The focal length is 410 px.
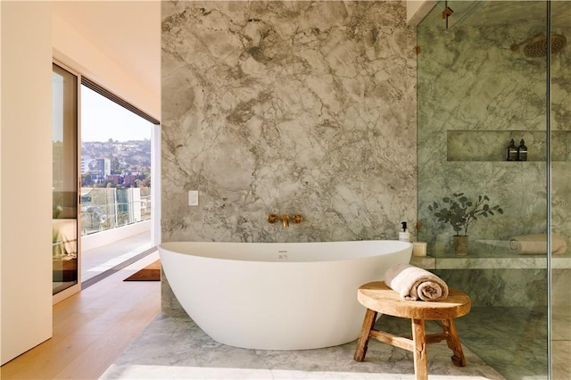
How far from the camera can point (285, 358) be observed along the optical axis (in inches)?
95.8

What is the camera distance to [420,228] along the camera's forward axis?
323 cm

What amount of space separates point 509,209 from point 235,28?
2380 millimetres

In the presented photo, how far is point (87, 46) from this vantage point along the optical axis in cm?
430

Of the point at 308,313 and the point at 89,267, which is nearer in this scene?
the point at 308,313

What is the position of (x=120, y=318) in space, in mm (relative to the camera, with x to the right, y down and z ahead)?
(-1259, 986, 3148)

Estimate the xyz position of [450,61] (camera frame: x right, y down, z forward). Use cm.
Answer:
(109, -86, 273)

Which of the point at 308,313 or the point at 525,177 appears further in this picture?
the point at 308,313

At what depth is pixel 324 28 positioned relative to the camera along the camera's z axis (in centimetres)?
329

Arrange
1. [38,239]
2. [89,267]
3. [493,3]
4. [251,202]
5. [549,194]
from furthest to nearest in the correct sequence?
[89,267]
[251,202]
[38,239]
[493,3]
[549,194]

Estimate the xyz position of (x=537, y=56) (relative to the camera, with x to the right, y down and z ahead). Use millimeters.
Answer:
(1145, -606, 1869)

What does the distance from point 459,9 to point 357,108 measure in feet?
3.23

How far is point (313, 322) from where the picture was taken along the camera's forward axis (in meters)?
2.45

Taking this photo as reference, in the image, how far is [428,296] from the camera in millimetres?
2098

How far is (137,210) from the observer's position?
751 cm

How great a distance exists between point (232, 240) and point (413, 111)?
1.77 metres

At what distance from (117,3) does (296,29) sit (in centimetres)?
158

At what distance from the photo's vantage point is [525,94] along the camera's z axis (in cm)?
195

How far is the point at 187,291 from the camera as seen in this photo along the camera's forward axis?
2.56m

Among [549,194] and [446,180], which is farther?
[446,180]

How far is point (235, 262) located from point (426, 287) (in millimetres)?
1054

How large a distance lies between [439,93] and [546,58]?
112 centimetres

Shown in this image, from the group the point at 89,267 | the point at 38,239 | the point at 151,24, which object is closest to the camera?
the point at 38,239
